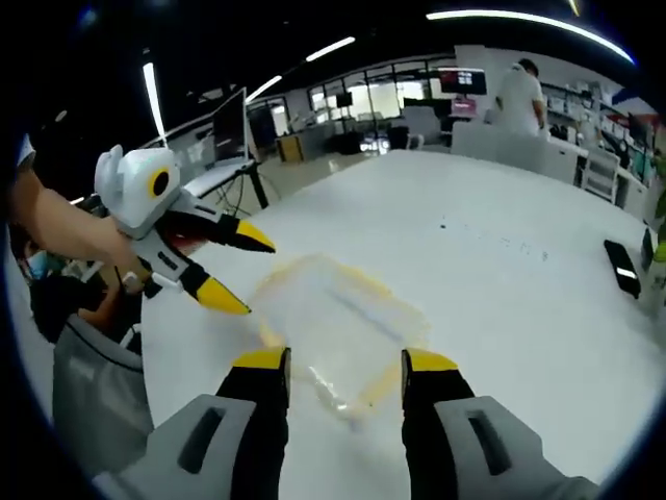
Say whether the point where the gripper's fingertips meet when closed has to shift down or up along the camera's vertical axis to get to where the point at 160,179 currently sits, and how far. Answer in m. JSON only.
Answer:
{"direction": "up", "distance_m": 0.120}

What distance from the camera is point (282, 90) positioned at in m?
4.380

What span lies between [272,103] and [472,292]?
605.0 centimetres

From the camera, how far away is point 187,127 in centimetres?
372.6

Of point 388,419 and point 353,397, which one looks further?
point 353,397

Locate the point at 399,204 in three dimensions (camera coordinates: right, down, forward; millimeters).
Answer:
(132, -112, 490)

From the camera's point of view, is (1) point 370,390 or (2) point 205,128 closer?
(1) point 370,390

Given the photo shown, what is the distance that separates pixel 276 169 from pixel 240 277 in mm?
4992

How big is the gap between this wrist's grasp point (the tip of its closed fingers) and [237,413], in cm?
9.0

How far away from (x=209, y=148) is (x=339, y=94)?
3.372 m

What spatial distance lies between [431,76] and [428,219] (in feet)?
16.330

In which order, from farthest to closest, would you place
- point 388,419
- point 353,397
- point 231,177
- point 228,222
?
1. point 231,177
2. point 228,222
3. point 353,397
4. point 388,419

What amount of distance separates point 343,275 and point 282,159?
5.269 metres

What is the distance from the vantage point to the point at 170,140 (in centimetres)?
355.7

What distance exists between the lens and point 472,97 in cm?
210.4

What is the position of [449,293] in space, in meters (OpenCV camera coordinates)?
(0.141, 0.053, 0.264)

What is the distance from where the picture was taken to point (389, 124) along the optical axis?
4.147 m

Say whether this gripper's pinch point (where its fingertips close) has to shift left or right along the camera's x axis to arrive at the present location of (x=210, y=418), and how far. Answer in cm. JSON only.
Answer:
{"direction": "left", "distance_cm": 5.1}

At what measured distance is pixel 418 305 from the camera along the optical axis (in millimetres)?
260

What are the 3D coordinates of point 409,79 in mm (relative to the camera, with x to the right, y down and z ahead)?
(1504, -3859, 3615)

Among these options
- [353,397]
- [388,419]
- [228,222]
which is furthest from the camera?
[228,222]

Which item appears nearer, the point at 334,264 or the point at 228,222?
the point at 228,222

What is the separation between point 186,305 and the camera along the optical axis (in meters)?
0.342

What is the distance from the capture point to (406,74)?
11.726ft

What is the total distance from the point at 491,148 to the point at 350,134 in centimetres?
436.0

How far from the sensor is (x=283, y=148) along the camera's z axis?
461.2 centimetres

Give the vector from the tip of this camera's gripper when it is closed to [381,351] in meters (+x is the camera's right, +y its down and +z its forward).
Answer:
(0.032, 0.052, 0.094)
